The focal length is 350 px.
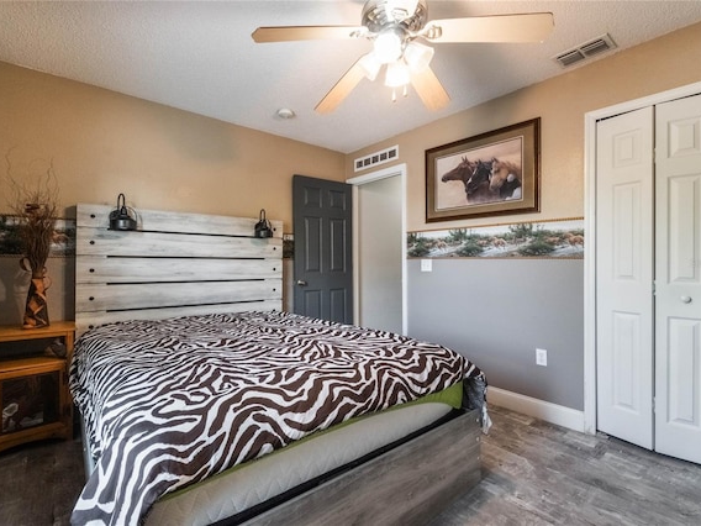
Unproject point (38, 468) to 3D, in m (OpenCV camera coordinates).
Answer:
(-1.72, 1.13, 1.90)

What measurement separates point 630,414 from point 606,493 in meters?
0.73

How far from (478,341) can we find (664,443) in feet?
4.10

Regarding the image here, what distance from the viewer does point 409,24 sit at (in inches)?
62.9

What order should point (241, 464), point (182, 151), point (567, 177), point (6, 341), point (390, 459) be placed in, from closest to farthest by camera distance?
point (241, 464) < point (390, 459) < point (6, 341) < point (567, 177) < point (182, 151)

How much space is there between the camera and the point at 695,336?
2083mm

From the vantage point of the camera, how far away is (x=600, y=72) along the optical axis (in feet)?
7.91

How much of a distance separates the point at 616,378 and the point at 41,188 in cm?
412

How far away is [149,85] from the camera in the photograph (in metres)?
2.62

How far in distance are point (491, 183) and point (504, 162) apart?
0.18m

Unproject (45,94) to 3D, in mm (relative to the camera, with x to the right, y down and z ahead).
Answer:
(-2159, -1189, 2433)

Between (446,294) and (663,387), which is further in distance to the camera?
(446,294)

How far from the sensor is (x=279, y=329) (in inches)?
87.7

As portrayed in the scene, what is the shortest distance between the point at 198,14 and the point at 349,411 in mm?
2129

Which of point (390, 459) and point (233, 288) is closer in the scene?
point (390, 459)

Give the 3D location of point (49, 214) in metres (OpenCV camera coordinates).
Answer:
(-2.04, -0.33, 2.34)

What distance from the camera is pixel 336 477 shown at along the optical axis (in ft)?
4.10

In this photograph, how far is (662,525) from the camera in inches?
62.7

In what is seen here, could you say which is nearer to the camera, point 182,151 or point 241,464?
point 241,464

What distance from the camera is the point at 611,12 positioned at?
76.9 inches

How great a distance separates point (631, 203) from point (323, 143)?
2.81m

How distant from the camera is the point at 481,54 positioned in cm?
230

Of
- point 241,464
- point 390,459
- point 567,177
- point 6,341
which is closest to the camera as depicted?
point 241,464
